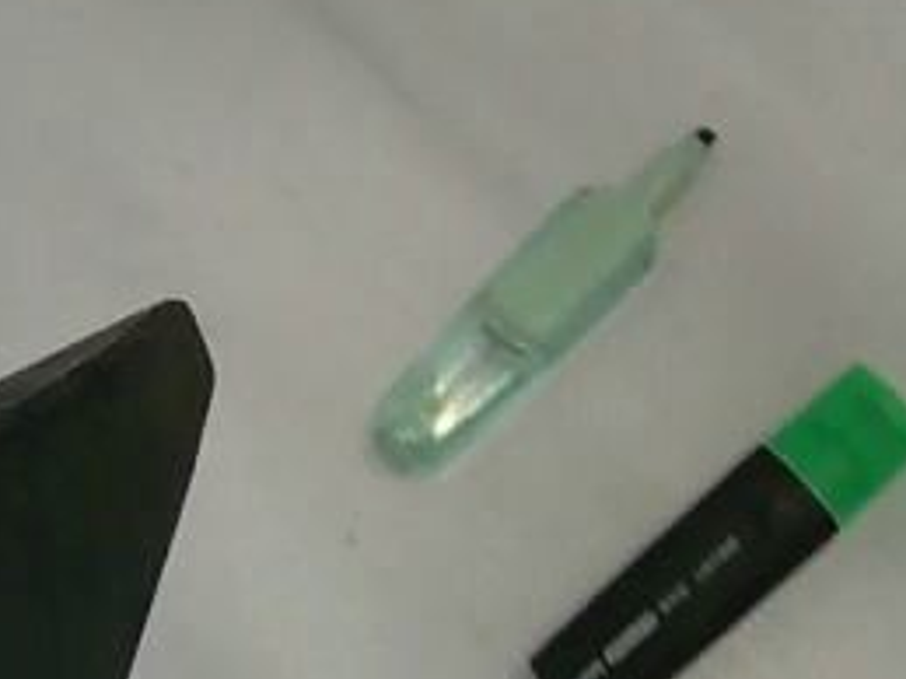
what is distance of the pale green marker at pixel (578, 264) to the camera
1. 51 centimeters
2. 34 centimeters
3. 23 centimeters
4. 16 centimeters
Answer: 2
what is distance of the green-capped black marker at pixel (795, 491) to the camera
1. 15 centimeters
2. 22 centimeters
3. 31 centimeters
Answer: 3
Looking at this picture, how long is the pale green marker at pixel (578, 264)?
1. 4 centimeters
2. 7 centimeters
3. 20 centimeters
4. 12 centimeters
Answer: 4
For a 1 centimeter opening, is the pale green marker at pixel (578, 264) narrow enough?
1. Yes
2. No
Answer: 2
